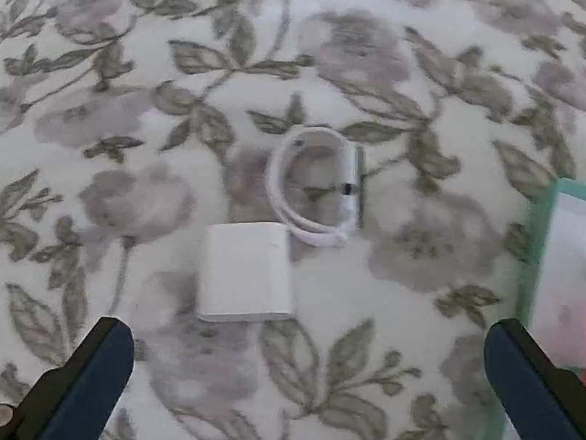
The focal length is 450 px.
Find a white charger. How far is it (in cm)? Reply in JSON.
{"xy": [245, 264], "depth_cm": 19.7}
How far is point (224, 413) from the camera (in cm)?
19.7
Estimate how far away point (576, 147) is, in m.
0.24
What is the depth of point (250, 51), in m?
0.27
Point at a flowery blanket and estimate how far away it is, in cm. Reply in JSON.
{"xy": [68, 78], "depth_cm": 26.7}
